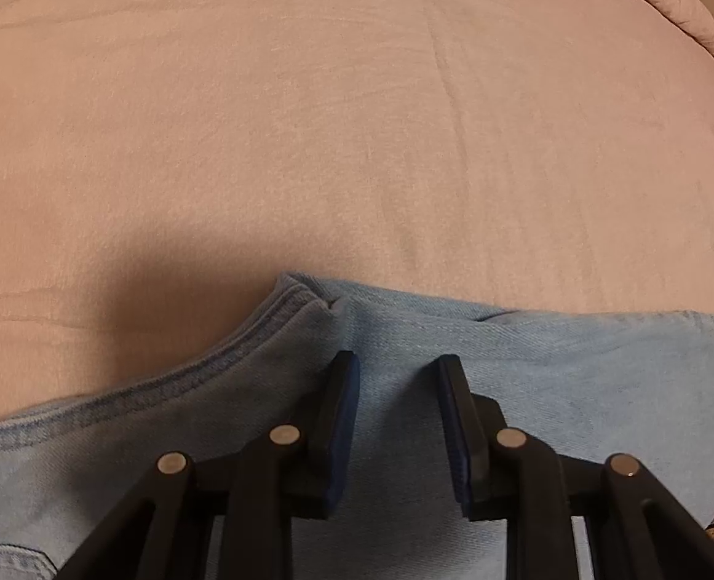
<question>Measure the pink bed sheet @ column 340, row 115 to the pants @ column 555, row 380, straight line. (in centimeters)</question>
<answer>13.0</answer>
<question>Measure the point at column 396, row 313 to the point at column 322, row 471, straight line. (in centimeters)</question>
<answer>5.8</answer>
<question>Measure the point at column 306, row 385 to the point at column 603, row 92, straight line. (in centimeters)</question>
<answer>26.2</answer>
<question>Measure the point at column 303, row 537 to the point at column 314, row 154, straight line. (in centimeters)</question>
<answer>12.5</answer>
<question>Let me know the depth of the pink bed sheet @ column 340, row 115. (in centimeters)</question>
<answer>13.2</answer>
<question>Which is closer to the camera if you compare the pants @ column 555, row 380 and the point at column 303, row 537?</question>
<answer>point at column 303, row 537</answer>
<question>depth from camera for the point at column 306, row 385
(in centimeters)</question>
<answer>10.2</answer>
<question>Which of the point at column 603, row 92 and the point at column 314, row 154 is the camera farther from?</question>
<answer>point at column 603, row 92</answer>
